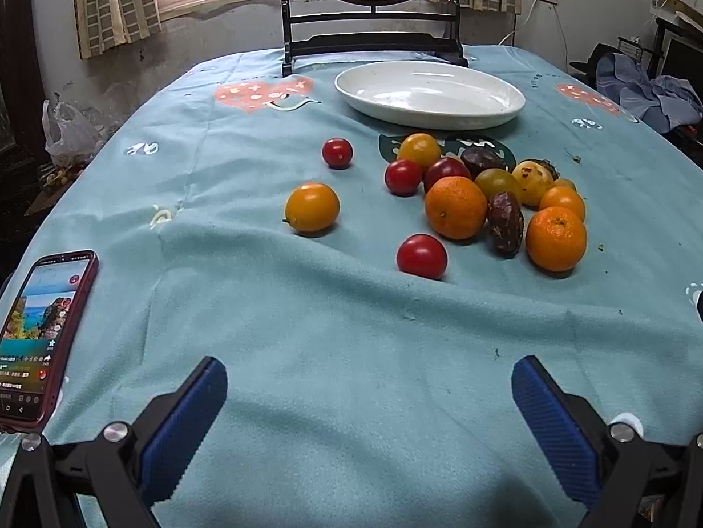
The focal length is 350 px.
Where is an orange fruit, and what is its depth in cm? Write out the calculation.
Pixel: (455, 203)
Edge pixels: (433, 185), (479, 230)
Apparent size = √((479 − 433)² + (230 − 185)²) = 64 px
Real size ≈ 4.4 cm
Distance = focal length × real size ÷ apparent size = 350 × 4.4 ÷ 64 = 24.1 cm
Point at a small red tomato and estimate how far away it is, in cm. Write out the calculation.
Pixel: (420, 255)
Edge pixels: (398, 249), (446, 261)
Apparent size = √((446 − 398)² + (261 − 249)²) = 49 px
Real size ≈ 3.0 cm
Distance = focal length × real size ÷ apparent size = 350 × 3.0 ÷ 49 = 21.4 cm
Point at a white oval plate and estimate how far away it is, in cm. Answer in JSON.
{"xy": [427, 95], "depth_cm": 46.5}
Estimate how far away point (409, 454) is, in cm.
12.8
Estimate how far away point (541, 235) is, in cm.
21.3
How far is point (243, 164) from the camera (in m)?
0.326
